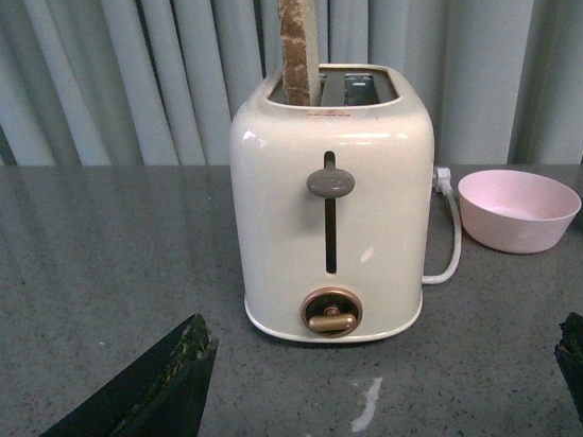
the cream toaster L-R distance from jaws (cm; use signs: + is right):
-1.2
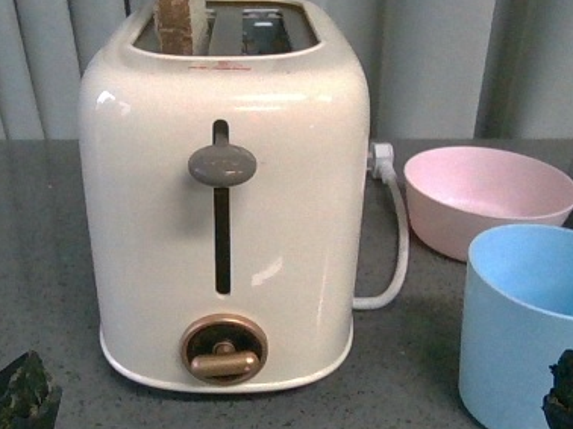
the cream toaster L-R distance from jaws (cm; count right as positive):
-1.2
